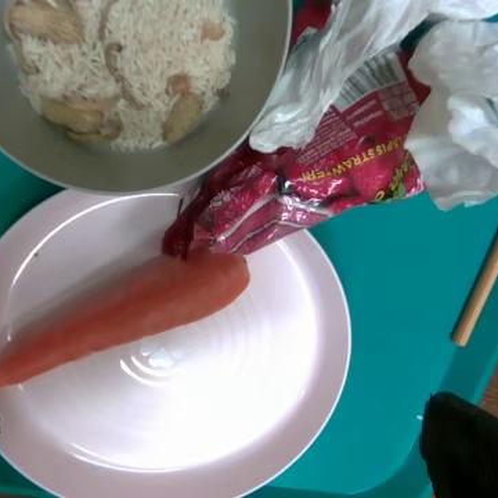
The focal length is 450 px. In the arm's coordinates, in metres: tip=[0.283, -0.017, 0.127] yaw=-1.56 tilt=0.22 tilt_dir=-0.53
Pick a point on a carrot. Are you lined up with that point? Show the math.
Carrot: pixel (176, 291)
Where the gripper would land: (181, 266)
Offset right in the image ≈ -0.003 m
Offset up in the image ≈ -0.010 m
Image right, in the arm's axes = (cos(yaw), sin(yaw)) = (cos(-1.56), sin(-1.56)) = (0.011, -1.000)
Image up, in the arm's axes = (-sin(yaw), cos(yaw)) = (1.000, 0.011)
Move = offset right × image right + offset up × image up = -0.003 × (0.011, -1.000) + (-0.010) × (1.000, 0.011) = (-0.010, 0.003) m
New position = tip + move = (0.283, -0.017) + (-0.010, 0.003) = (0.273, -0.014) m
Length of the move = √((-0.010)² + 0.003²) = 0.010 m
Lined up (within 0.02 m)? 0.010 < 0.02, so yes
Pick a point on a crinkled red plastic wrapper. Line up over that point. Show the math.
Crinkled red plastic wrapper: pixel (269, 194)
Where the gripper would land: (181, 266)
Offset right in the image ≈ 0.031 m
Offset up in the image ≈ 0.034 m
Image right, in the arm's axes = (cos(yaw), sin(yaw)) = (cos(-1.56), sin(-1.56)) = (0.011, -1.000)
Image up, in the arm's axes = (-sin(yaw), cos(yaw)) = (1.000, 0.011)
Move = offset right × image right + offset up × image up = 0.031 × (0.011, -1.000) + 0.034 × (1.000, 0.011) = (0.034, -0.031) m
New position = tip + move = (0.283, -0.017) + (0.034, -0.031) = (0.317, -0.048) m
Length of the move = √(0.034² + (-0.031)²) = 0.046 m
Lined up before moving (within 0.02 m)? 0.046 ≥ 0.02, so no
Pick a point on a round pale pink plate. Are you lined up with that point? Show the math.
Round pale pink plate: pixel (179, 415)
Where the gripper would land: (181, 266)
Offset right in the image ≈ -0.001 m
Offset up in the image ≈ -0.095 m
Image right, in the arm's axes = (cos(yaw), sin(yaw)) = (cos(-1.56), sin(-1.56)) = (0.011, -1.000)
Image up, in the arm's axes = (-sin(yaw), cos(yaw)) = (1.000, 0.011)
Move = offset right × image right + offset up × image up = -0.001 × (0.011, -1.000) + (-0.095) × (1.000, 0.011) = (-0.095, 0.000) m
New position = tip + move = (0.283, -0.017) + (-0.095, 0.000) = (0.188, -0.017) m
Length of the move = √((-0.095)² + 0.000²) = 0.095 m
Lined up (within 0.02 m)? 0.095 ≥ 0.02, so no
